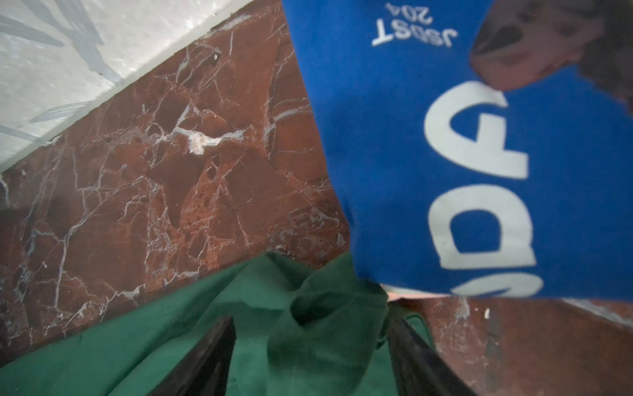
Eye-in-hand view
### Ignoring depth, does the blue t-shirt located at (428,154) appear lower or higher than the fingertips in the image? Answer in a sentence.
In the image, the blue t-shirt located at (428,154) appears higher than the fingertips.

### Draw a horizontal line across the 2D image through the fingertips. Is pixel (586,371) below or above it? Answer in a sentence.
Pixel (586,371) appears below the fingertips in the 2D image.

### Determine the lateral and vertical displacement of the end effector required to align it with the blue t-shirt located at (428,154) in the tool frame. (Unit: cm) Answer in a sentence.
Slide 4.0 cm right and 6.7 cm up.

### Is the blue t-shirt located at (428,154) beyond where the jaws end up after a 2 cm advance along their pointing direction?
no

